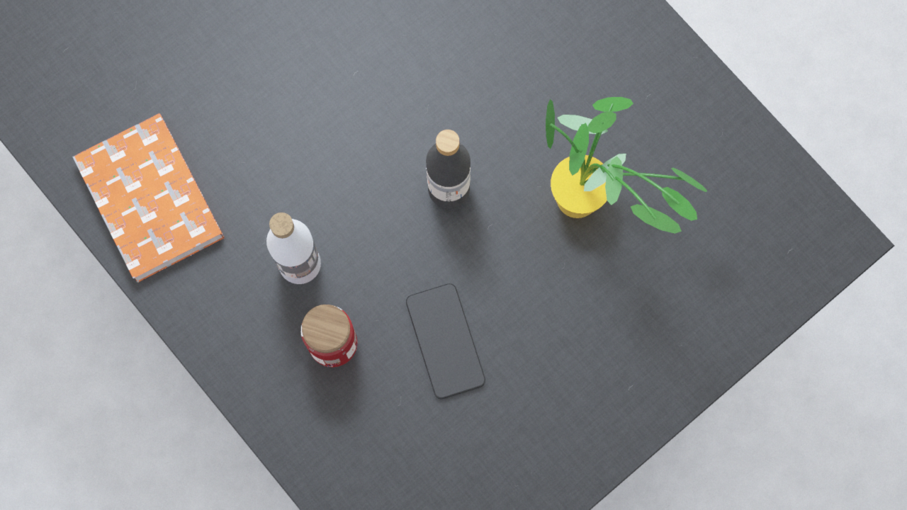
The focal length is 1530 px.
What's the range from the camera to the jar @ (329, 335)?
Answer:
It's about 2.02 m away.
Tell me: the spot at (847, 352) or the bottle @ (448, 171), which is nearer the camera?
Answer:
The bottle @ (448, 171) is nearer the lens.
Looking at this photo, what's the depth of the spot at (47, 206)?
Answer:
That's 2.98 m.
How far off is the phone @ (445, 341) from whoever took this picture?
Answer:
The depth is 2.14 m.
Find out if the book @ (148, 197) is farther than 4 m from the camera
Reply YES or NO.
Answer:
NO
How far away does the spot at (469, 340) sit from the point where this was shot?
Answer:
I'd estimate 2.14 m.
